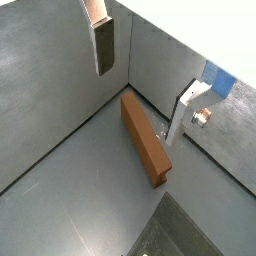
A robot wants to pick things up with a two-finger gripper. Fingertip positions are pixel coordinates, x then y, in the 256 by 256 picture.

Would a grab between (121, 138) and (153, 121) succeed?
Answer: Yes

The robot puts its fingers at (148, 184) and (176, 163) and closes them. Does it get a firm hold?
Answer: No

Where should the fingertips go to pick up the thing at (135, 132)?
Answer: [[125, 143], [154, 129]]

